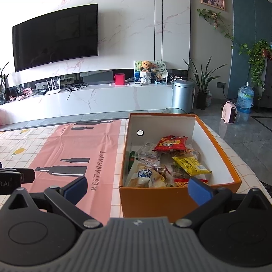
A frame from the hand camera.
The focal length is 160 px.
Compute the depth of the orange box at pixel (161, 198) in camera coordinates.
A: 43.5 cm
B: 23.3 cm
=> B: 23.3 cm
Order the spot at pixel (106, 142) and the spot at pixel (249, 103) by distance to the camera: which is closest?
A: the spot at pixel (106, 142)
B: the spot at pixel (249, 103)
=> A: the spot at pixel (106, 142)
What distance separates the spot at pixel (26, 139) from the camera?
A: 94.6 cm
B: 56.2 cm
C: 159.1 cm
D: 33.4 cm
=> B: 56.2 cm
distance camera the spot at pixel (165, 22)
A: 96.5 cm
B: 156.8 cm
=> B: 156.8 cm
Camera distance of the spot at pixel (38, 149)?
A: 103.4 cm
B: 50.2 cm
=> B: 50.2 cm
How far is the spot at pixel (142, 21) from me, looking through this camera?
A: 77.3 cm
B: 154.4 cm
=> B: 154.4 cm
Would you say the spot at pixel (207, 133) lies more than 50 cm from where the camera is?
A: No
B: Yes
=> A: No
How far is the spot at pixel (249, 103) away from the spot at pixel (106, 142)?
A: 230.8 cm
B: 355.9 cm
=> A: 230.8 cm
